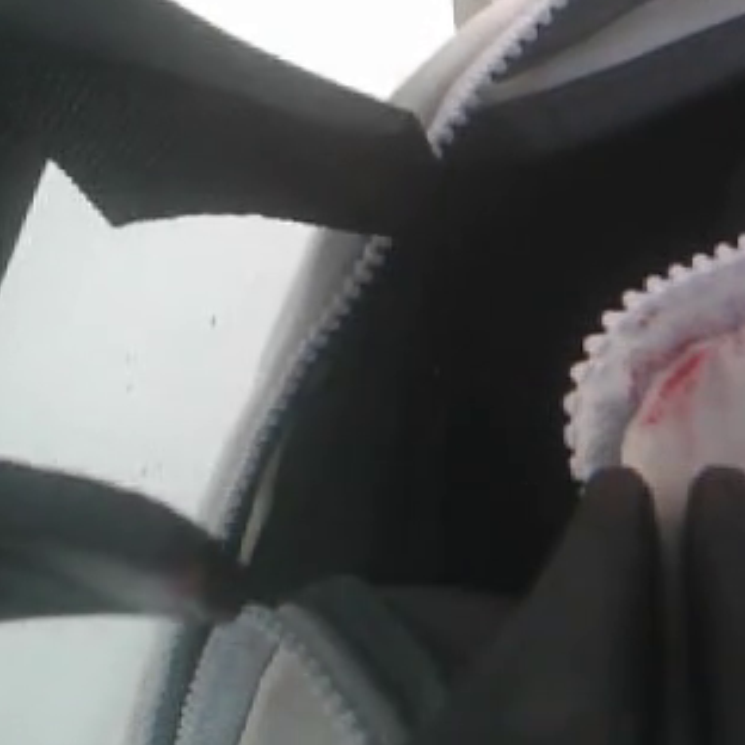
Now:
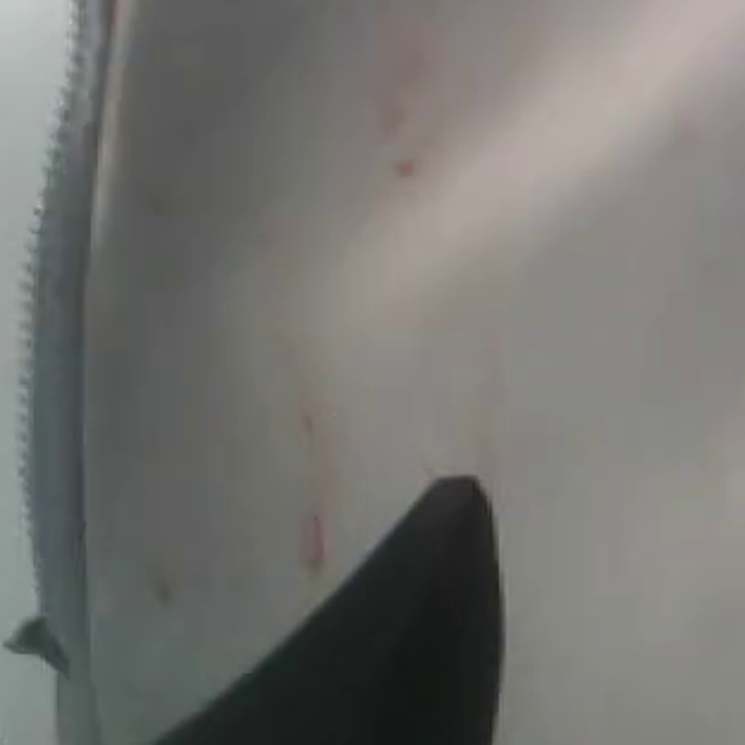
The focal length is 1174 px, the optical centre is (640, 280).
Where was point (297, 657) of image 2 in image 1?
on the gripper
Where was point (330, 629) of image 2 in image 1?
on the gripper
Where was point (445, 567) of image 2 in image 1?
on the gripper
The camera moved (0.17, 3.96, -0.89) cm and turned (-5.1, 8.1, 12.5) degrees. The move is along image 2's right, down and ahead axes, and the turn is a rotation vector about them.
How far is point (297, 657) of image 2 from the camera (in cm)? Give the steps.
Same point in image 1: it moves with the camera, so can't triangulate
Estimated depth ≈ 8.6 cm
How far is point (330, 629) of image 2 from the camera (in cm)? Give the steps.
Same point in image 1: it moves with the camera, so can't triangulate
Estimated depth ≈ 8.9 cm
